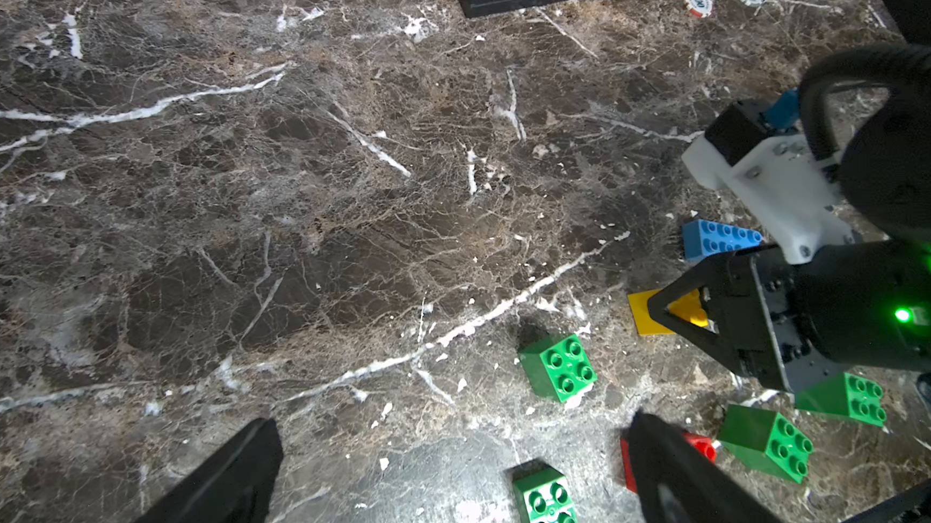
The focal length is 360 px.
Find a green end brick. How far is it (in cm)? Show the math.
Position in the image: (549, 521)
Opposite edges: (520, 515), (571, 500)
Size in the image = √((571 − 520)² + (515 − 500)²) = 53 px
True size ≈ 3.4 cm
Depth = focal length × true size ÷ size in the image = 360 × 3.4 ÷ 53 = 23.1 cm
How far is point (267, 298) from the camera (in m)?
0.250
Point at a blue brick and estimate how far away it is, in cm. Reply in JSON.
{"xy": [710, 239], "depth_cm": 32.1}
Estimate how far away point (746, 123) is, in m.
0.197
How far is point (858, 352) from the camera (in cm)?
15.7
